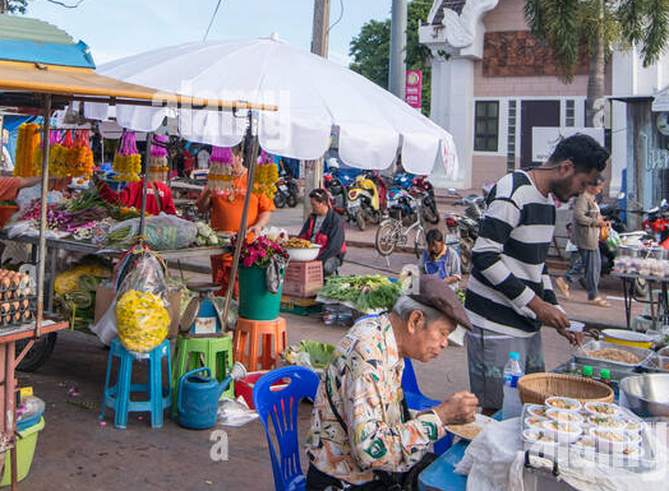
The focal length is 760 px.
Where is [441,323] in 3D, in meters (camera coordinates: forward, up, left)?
(3.21, -0.30, -0.41)

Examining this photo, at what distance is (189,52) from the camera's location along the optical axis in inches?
272

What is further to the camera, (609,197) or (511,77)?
(511,77)

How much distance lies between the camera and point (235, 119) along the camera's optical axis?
780cm

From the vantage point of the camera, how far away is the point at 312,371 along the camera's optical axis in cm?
378

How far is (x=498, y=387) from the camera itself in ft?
15.5

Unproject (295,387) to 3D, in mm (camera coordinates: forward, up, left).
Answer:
(3683, -661, 204)

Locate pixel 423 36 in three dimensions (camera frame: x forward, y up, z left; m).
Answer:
(21.87, 6.06, -2.46)

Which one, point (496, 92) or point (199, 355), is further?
point (496, 92)

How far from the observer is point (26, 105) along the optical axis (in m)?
5.45

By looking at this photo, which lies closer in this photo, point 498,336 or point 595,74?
point 498,336

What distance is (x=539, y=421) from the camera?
2.85 m

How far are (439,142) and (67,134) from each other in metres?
6.01

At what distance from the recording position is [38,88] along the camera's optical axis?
395 centimetres

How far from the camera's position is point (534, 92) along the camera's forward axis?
21167 mm

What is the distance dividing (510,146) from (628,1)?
528 cm

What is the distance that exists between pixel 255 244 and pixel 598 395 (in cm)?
367

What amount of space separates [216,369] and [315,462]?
2980 mm

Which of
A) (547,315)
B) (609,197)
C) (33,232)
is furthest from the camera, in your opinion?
(609,197)

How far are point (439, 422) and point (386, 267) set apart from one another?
11.4 meters

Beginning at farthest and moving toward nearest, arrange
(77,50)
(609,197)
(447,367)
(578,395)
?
(609,197), (447,367), (77,50), (578,395)

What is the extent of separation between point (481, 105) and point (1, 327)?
19.2 metres

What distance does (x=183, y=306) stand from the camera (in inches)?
241
